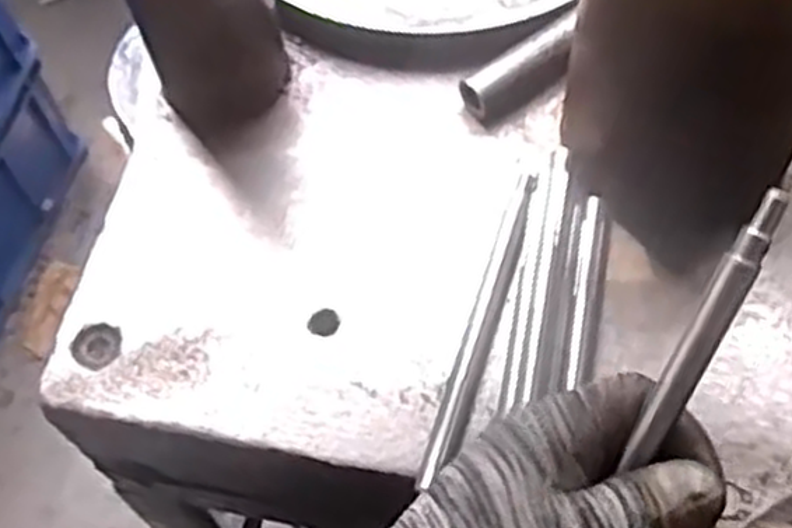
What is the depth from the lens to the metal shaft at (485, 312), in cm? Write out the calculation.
Edges: (527, 172), (433, 480)
Physical size across the view ≈ 14.5 cm
Size in pixels = sqrt((527 - 433)^2 + (480 - 172)^2) = 322 px
Focal length ≈ 1030 px
Depth = focal length * physical size / size in pixels = 1030 * 14.5 / 322 = 46.4 cm
